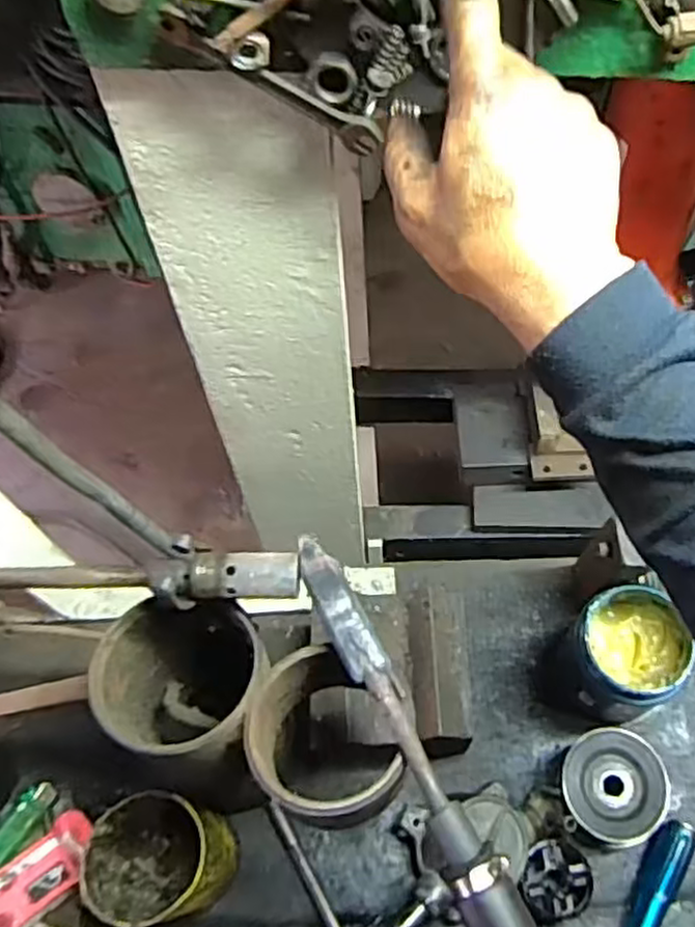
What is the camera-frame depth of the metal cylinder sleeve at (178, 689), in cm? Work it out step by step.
Edges: (87, 669), (268, 669)
Physical size parallel to the image plane: about 11.2 cm
Apparent size = 268 - 87 = 181 px
Focal length: about 740 px
Distance from the camera = focal length * physical size / apparent size = 740 * 11.2 / 181 = 45.8 cm
